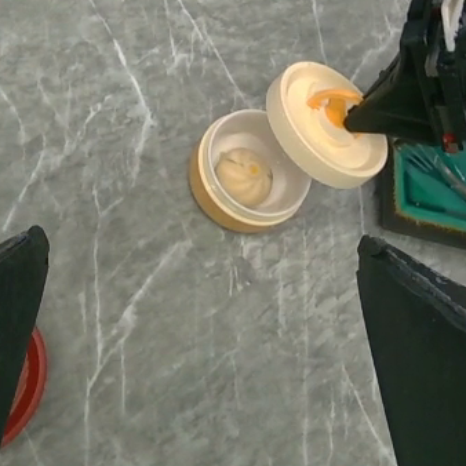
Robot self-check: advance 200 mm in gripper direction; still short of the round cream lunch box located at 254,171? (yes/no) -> yes
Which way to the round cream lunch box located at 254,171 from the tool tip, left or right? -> right
